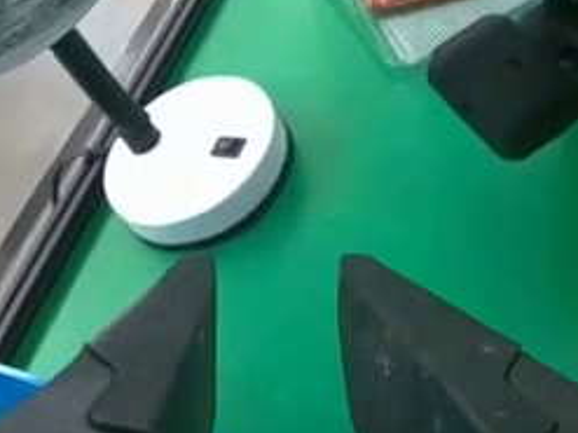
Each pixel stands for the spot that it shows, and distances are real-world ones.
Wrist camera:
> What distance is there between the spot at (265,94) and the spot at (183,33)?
14.9 cm
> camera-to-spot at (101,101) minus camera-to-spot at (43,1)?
12.2 cm
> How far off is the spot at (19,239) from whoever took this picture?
181.1 cm
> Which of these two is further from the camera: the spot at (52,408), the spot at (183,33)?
the spot at (183,33)
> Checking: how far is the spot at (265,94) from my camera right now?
49.2 cm
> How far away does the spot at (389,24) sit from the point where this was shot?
52.6 cm
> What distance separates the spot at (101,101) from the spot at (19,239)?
145.4 cm
